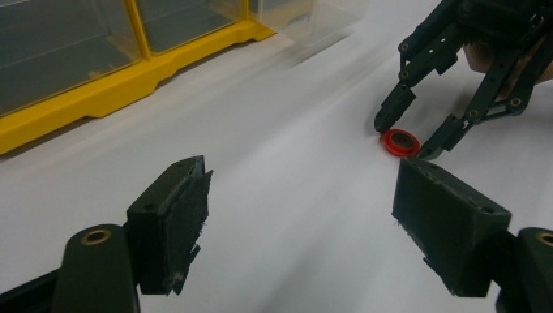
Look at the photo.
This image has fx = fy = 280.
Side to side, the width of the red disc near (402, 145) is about 28mm.
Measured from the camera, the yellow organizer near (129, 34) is 233mm away.
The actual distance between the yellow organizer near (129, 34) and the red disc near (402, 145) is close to 242mm.
